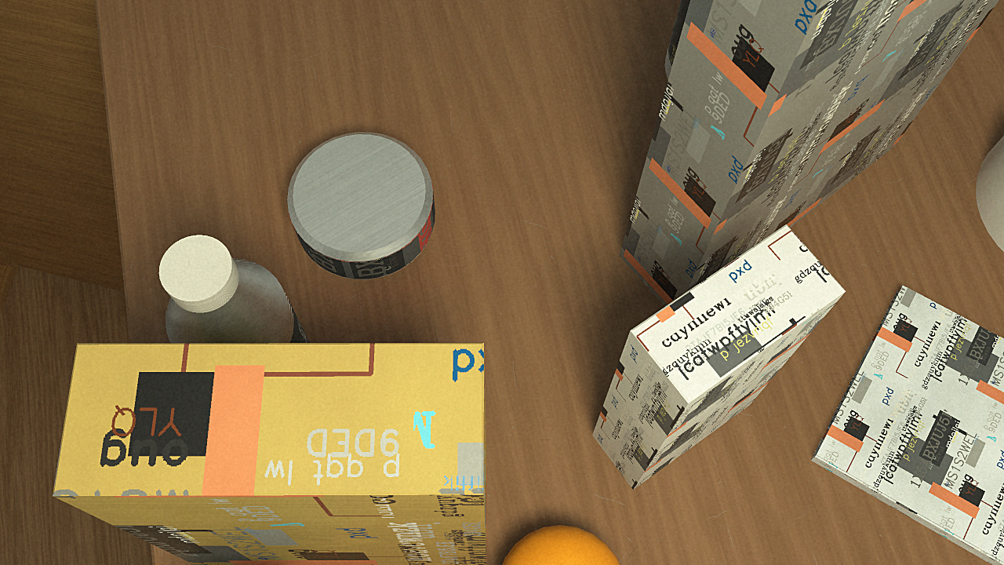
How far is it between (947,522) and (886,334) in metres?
0.108

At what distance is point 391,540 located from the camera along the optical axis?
0.472 meters

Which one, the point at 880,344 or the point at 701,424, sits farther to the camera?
the point at 880,344

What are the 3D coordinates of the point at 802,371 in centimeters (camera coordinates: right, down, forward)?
(17.4, 5.2, 59.9)

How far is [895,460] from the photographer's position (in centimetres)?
57.0

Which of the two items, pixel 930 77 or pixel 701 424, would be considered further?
pixel 930 77

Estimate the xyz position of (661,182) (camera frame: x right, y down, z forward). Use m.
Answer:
(0.080, -0.050, 0.517)

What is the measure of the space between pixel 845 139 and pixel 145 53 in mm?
442

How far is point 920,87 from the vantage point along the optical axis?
22.11 inches

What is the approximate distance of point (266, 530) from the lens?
1.461 feet

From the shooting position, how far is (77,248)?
4.866 feet

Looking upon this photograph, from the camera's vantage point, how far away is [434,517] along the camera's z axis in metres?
0.416

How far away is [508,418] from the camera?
1.927 feet

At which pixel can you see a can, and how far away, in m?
(361, 205), 0.599 m

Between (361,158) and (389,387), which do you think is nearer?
(389,387)

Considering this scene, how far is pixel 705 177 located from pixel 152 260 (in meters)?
0.339

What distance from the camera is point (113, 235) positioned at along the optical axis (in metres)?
1.390

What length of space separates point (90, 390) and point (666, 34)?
45.0 cm
